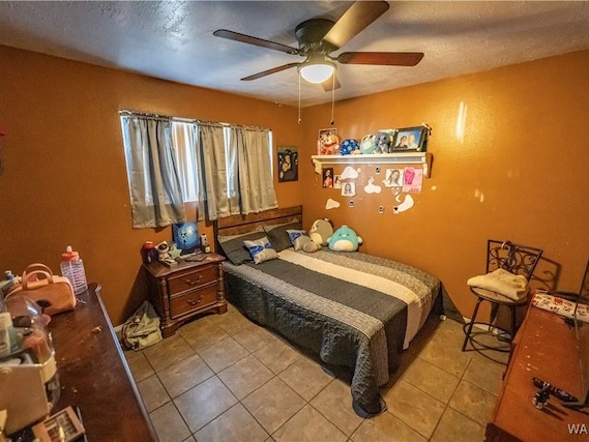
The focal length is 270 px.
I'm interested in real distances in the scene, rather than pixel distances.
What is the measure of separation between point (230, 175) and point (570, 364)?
301cm

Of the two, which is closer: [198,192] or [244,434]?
[244,434]

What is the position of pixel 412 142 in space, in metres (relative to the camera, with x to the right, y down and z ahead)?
(1.18, -0.78, 2.72)

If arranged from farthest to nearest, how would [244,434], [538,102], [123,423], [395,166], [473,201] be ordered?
[395,166], [473,201], [538,102], [244,434], [123,423]

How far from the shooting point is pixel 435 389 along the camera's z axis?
6.29 feet

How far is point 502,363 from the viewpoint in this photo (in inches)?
84.5

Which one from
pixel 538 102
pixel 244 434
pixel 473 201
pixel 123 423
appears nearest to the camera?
pixel 123 423

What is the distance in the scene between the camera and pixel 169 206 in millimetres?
2705

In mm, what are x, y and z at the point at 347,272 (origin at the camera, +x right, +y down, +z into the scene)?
(527, 516, 2724)

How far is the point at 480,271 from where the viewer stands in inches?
99.7

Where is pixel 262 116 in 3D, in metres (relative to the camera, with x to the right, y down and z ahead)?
(-0.39, -1.28, 3.33)

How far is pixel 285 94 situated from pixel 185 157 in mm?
1292

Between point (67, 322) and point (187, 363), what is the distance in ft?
3.35

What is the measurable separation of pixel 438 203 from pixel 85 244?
322 centimetres

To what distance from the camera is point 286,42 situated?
176 centimetres

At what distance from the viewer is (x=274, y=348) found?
2.35m

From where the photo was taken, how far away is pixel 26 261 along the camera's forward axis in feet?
6.68

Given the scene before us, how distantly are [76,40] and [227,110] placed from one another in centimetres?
144

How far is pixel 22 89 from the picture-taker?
1887mm

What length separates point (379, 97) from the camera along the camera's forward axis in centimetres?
297

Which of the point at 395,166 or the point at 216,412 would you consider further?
the point at 395,166

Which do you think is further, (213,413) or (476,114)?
(476,114)

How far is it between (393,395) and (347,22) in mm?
2238
